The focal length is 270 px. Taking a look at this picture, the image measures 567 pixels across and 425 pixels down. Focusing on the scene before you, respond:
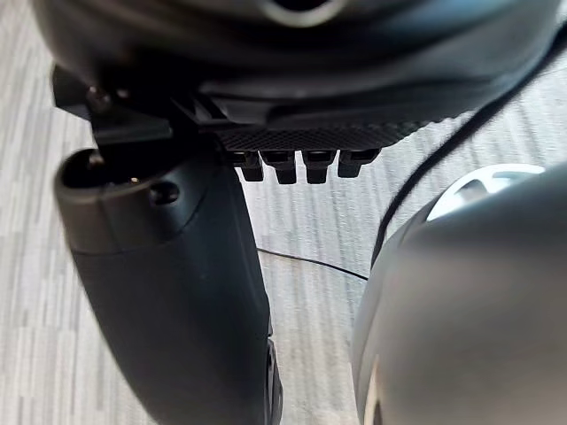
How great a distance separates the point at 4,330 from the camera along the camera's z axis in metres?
0.941

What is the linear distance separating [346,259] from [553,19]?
1.819ft

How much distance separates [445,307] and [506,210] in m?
0.054

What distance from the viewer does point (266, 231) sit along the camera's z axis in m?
0.671

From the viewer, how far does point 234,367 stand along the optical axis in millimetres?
69

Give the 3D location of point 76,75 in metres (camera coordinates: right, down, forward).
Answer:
(-0.037, -0.024, 0.046)

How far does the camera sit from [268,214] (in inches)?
26.69

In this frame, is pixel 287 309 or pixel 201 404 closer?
pixel 201 404

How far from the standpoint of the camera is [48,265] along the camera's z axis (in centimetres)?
93.1

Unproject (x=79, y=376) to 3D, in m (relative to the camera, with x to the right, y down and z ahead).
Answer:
(-0.615, 0.472, 0.778)

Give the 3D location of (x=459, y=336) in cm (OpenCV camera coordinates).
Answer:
(7.1, 5.0, 11.2)

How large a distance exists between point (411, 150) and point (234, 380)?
623 mm

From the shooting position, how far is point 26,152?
1.158m

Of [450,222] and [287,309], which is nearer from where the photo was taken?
[450,222]

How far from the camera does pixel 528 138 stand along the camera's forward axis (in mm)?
518

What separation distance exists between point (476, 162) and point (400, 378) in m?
0.559

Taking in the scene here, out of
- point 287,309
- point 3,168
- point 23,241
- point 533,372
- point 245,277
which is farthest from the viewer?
point 3,168

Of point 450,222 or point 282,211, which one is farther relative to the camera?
point 282,211

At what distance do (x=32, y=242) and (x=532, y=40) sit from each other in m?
1.384

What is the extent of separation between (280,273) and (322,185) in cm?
23.3

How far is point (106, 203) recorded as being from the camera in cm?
4.7

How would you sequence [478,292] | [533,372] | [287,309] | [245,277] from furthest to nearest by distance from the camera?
[287,309] → [478,292] → [533,372] → [245,277]

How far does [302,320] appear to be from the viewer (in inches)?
23.31
